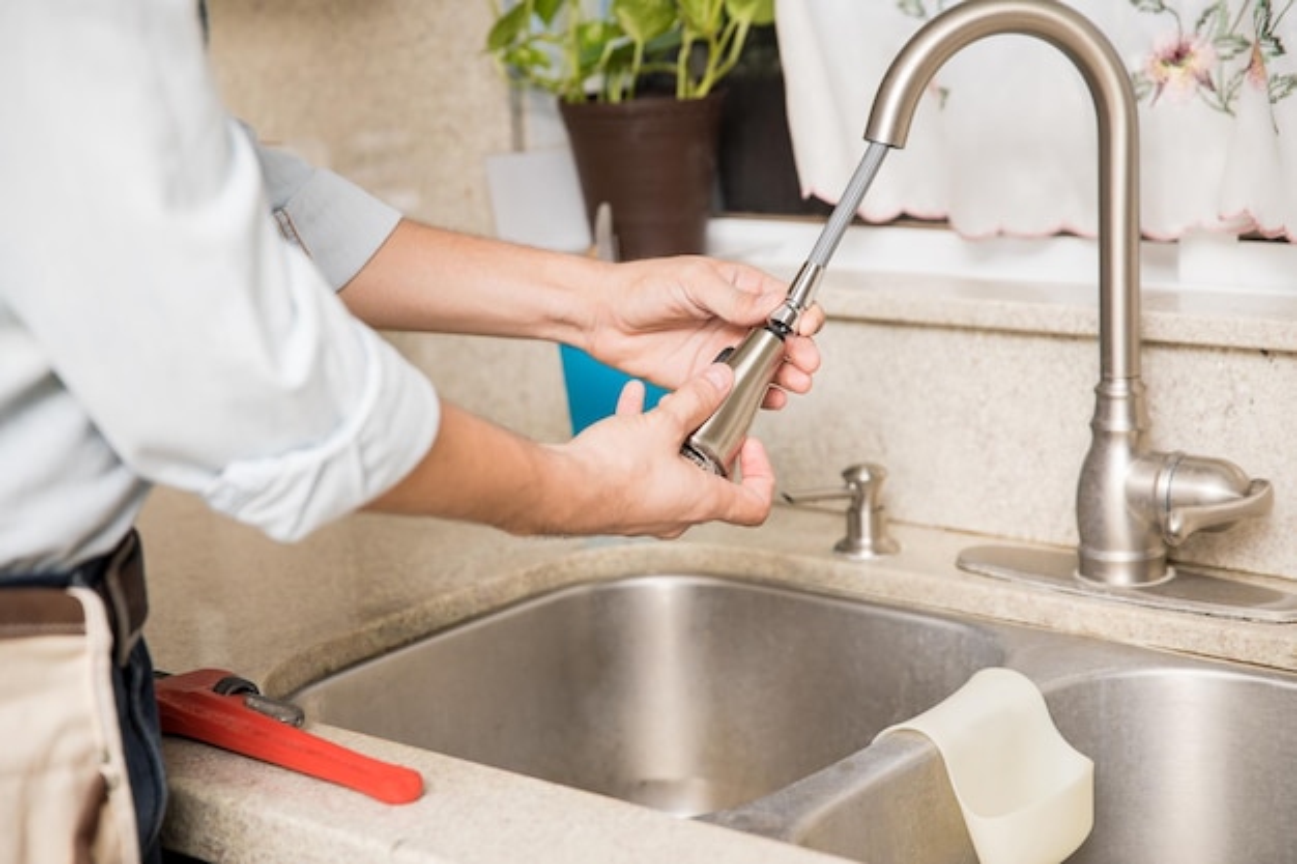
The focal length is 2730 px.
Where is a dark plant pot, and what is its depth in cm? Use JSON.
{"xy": [649, 168], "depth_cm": 220.7}
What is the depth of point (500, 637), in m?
1.958
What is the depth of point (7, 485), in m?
1.350
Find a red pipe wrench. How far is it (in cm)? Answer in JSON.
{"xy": [272, 736], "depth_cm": 155.3}
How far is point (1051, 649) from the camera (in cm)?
182.0
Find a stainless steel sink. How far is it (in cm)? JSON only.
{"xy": [661, 688], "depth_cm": 203.2}
